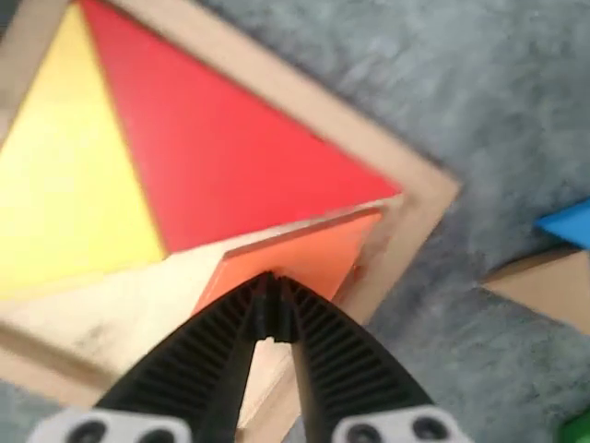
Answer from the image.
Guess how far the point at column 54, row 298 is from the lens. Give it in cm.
12.9 cm.
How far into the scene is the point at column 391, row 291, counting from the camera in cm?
13.7 cm.
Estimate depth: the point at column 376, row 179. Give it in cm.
12.0 cm.
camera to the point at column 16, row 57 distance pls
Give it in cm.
10.7 cm.
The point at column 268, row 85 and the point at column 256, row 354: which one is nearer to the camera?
The point at column 268, row 85.
